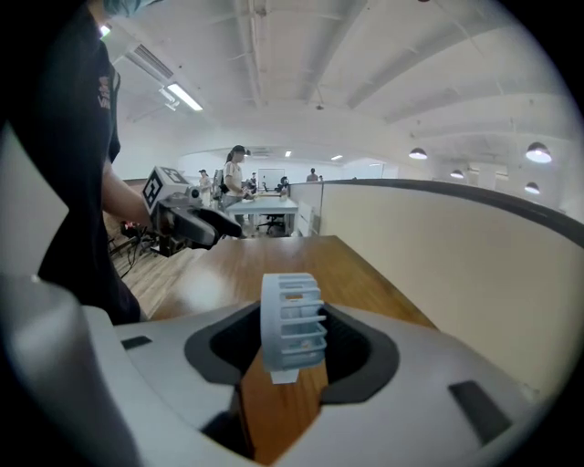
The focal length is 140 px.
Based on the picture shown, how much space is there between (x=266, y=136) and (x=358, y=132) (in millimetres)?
2691

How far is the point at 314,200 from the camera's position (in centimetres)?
104.0

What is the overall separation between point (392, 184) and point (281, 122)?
167.01 inches

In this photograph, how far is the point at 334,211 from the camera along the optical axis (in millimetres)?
704

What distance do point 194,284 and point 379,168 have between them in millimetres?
5810

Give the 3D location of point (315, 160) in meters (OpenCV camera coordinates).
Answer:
(0.774, -2.674, 4.574)

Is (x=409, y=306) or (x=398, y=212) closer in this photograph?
(x=409, y=306)

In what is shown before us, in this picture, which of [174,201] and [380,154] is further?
[380,154]

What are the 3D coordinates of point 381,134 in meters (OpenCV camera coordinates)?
(2.735, -3.099, 3.282)

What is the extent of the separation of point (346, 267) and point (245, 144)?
14.462ft

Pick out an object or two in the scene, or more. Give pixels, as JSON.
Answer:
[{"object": "fan", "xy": [292, 323]}]

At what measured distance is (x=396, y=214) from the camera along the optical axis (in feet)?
1.02

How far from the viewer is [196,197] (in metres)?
0.23

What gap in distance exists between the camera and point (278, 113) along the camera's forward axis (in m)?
3.11

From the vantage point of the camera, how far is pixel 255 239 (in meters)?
0.62

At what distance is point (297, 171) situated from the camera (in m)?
4.85

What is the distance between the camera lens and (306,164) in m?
4.70

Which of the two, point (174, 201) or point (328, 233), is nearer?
point (174, 201)
